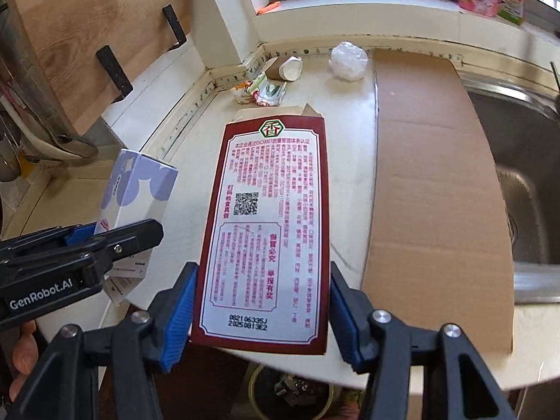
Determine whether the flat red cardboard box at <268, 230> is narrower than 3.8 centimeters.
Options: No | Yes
No

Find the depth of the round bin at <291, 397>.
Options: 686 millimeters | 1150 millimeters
686 millimeters

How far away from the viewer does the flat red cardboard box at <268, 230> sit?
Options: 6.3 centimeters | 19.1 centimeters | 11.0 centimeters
11.0 centimeters

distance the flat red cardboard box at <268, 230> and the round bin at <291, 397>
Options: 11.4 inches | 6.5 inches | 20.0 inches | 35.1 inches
35.1 inches

